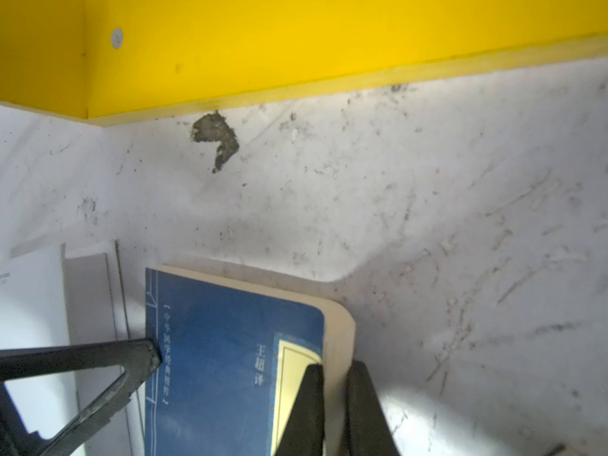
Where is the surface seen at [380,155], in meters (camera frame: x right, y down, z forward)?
(0.028, -0.025, 0.097)

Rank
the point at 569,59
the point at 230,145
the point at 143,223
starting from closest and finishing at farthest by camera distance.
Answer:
the point at 569,59 < the point at 230,145 < the point at 143,223

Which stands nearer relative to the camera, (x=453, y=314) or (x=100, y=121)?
(x=453, y=314)

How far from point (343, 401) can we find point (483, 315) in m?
0.051

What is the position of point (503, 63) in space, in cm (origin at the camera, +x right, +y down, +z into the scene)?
(5.8, -4.5, 7.3)

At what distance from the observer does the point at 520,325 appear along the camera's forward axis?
0.256ft

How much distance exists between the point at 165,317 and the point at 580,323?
0.168 m

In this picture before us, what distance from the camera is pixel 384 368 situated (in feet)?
0.333

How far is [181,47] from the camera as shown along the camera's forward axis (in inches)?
5.01

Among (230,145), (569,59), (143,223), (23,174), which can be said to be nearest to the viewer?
(569,59)

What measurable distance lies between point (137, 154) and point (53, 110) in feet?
0.136

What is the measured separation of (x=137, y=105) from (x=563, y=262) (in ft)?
0.611

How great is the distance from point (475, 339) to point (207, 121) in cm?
14.2

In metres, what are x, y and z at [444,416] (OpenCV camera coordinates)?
(0.049, 0.060, 0.091)

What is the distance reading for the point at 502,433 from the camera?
0.083 metres

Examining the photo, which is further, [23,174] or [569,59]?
[23,174]

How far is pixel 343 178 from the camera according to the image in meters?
0.104

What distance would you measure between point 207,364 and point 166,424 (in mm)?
50

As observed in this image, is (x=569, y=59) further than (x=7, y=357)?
No

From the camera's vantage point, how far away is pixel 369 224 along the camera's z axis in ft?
0.329

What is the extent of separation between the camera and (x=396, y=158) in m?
0.094

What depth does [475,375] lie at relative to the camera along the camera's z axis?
0.281 ft

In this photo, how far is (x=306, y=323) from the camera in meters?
0.101
